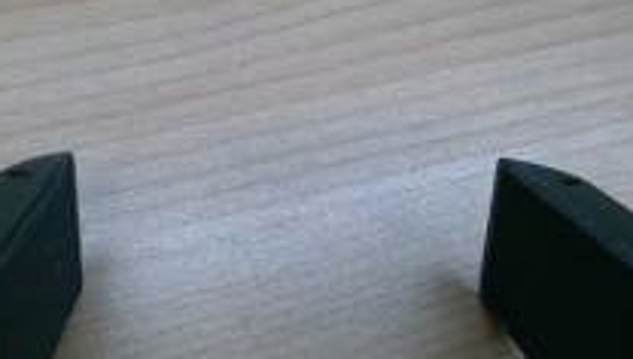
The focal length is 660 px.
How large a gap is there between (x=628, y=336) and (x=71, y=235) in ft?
0.220

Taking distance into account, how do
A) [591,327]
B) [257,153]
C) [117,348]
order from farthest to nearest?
[257,153], [117,348], [591,327]

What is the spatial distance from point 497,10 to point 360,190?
0.178 ft

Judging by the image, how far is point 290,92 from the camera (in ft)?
0.421

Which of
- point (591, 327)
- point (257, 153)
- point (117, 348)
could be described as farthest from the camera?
point (257, 153)

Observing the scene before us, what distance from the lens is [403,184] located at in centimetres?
12.3

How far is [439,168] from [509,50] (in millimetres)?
33

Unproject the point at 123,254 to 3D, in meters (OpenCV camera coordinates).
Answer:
(-0.033, 0.013, 0.108)

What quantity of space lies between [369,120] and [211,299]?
4.6 cm

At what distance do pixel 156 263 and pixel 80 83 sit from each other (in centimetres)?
4.0

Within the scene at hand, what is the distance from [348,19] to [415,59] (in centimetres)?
1.6

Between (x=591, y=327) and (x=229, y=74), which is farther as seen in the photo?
(x=229, y=74)

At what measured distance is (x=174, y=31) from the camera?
0.131m

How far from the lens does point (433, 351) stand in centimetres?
10.9

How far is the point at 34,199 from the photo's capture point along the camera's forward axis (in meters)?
0.076

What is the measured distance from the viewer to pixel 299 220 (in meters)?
0.116

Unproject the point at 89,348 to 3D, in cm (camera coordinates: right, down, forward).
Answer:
(-3.6, 2.6, 10.0)

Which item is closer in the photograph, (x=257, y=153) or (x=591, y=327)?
(x=591, y=327)

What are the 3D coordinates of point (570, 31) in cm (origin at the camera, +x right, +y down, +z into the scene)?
(5.2, -3.1, 14.6)

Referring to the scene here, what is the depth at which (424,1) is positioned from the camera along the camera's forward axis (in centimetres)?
14.4

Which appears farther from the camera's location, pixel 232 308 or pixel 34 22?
pixel 34 22

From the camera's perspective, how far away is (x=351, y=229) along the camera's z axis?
11.7 centimetres

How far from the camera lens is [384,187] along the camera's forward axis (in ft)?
0.400
